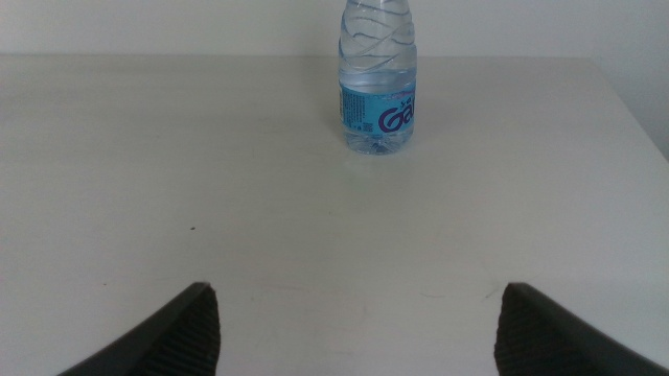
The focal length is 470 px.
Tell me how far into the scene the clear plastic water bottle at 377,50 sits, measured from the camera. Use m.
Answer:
0.378 metres
